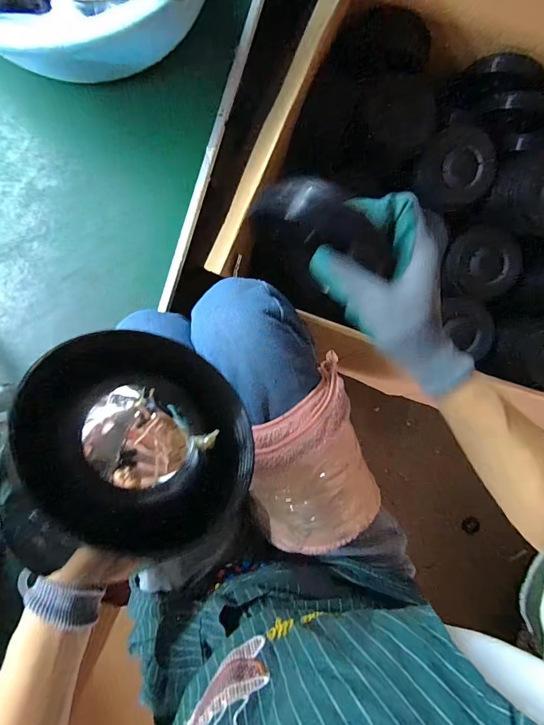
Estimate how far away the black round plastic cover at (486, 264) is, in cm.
62.7
